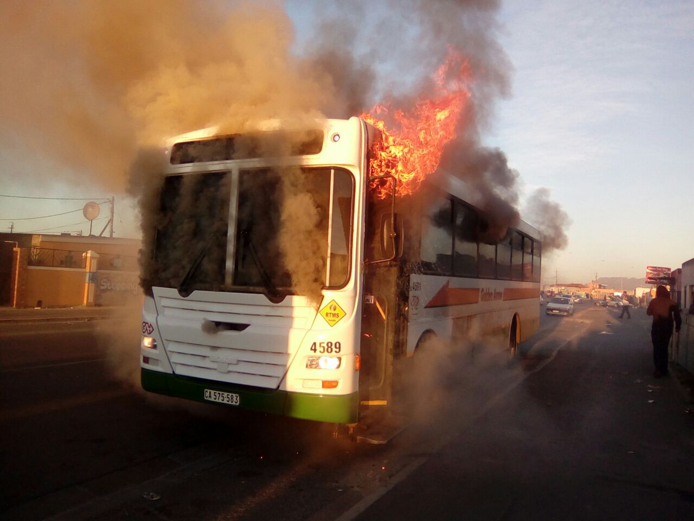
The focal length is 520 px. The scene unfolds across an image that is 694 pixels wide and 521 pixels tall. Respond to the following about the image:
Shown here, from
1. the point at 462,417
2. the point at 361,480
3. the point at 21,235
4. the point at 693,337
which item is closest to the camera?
the point at 361,480

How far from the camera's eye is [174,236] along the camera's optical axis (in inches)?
217

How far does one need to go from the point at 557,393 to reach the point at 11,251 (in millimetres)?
28341

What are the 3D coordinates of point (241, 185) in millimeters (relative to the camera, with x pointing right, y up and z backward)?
(-1046, 741, -5133)

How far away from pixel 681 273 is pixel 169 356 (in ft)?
62.3

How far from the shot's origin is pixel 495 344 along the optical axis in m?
10.2

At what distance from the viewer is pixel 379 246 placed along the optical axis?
198 inches

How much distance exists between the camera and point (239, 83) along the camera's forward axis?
6.05m

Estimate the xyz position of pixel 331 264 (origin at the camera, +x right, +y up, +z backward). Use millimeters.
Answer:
(-143, -33, -4820)

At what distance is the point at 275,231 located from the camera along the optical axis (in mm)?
4949

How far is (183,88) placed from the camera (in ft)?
19.8

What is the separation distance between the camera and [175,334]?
17.4ft

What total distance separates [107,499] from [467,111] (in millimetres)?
7119

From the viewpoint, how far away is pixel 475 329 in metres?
8.91

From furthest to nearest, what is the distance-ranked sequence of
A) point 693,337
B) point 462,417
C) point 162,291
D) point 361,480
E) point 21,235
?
point 21,235, point 693,337, point 462,417, point 162,291, point 361,480

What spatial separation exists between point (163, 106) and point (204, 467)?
13.1ft

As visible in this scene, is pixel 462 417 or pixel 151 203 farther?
pixel 462 417

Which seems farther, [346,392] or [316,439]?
[316,439]

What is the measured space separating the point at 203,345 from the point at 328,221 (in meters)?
1.76

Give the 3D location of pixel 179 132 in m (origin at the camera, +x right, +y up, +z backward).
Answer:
(-1.91, 1.46, -5.93)

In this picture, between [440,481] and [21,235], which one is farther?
[21,235]

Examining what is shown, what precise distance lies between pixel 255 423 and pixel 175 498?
7.01 ft

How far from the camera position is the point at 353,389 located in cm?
478
